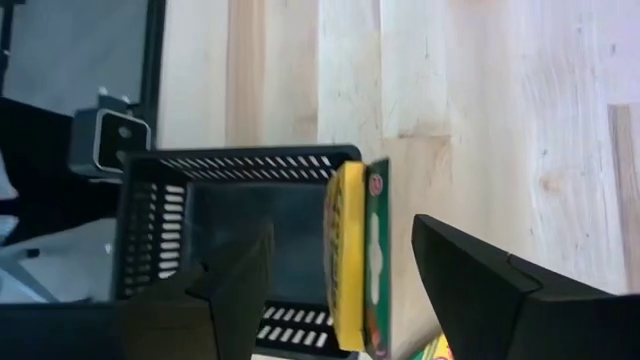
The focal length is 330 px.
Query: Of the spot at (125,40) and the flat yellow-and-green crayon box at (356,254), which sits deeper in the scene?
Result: the spot at (125,40)
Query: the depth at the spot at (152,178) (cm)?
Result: approximately 23.0 cm
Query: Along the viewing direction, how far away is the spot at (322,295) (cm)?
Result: approximately 22.0 cm
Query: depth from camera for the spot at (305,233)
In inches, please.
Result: approximately 9.0 in
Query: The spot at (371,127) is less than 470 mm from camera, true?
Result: yes
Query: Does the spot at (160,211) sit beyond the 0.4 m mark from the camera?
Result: no
